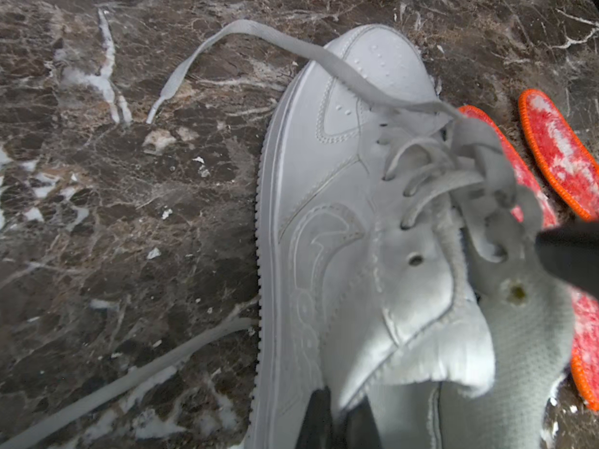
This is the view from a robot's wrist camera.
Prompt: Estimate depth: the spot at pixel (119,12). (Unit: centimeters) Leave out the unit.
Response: 20.1

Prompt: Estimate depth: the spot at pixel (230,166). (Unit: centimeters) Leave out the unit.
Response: 19.3

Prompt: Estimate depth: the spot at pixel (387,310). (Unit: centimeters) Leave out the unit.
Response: 7.8

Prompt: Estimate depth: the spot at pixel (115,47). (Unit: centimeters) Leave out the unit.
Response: 19.4

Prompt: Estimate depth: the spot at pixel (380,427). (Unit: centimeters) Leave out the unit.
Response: 11.4

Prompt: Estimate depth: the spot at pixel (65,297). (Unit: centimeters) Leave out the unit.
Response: 15.3

